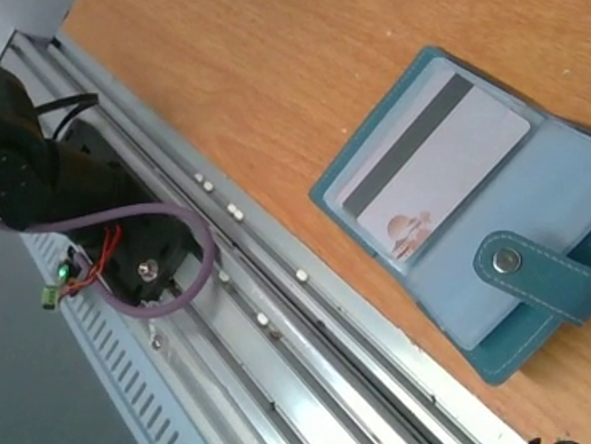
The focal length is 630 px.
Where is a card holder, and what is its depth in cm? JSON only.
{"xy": [521, 260], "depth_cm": 23.4}
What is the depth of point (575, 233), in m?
0.24
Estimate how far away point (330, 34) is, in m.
0.39
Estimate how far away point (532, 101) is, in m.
0.29
